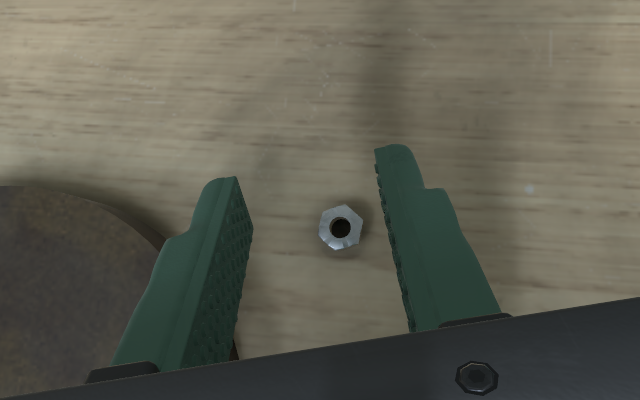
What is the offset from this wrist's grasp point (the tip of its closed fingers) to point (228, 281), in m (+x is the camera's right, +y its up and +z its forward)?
(-0.020, -0.023, -0.031)

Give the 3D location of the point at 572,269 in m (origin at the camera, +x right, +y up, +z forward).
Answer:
(0.098, -0.027, 0.194)

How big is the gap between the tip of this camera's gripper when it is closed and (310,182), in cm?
6.1

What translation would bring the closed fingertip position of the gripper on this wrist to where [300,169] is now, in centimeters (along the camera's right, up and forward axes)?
(-0.6, 1.0, 6.2)

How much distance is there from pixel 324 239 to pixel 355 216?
1.6 cm

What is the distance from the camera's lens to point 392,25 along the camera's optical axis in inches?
8.65

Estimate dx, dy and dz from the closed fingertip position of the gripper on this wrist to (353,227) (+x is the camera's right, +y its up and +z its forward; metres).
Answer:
(0.016, -0.014, 0.047)

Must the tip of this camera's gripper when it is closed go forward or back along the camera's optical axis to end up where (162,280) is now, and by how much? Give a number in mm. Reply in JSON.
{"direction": "back", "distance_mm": 43}

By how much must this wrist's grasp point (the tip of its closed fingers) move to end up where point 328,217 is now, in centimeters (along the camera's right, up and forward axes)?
(0.6, -1.0, 4.9)

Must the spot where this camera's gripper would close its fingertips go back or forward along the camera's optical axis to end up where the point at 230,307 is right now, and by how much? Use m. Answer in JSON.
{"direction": "back", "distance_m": 0.034}

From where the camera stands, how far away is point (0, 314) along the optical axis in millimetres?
196

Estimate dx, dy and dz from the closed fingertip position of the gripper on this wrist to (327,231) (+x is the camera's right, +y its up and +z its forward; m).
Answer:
(0.006, -0.016, 0.048)

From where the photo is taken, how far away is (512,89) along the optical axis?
20.8 centimetres

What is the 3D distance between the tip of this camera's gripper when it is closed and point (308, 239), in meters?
0.060

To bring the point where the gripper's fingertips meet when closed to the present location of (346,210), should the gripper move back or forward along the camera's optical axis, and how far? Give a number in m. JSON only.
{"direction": "forward", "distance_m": 0.049}

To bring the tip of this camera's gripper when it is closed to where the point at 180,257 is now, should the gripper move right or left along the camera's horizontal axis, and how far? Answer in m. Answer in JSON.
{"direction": "left", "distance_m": 0.029}

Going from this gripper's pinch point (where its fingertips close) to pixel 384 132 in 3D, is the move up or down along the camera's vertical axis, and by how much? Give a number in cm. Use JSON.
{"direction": "up", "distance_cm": 2.6}

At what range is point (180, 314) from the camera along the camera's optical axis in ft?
0.325

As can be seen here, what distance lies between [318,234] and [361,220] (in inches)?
0.72

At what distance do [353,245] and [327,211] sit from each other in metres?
0.017
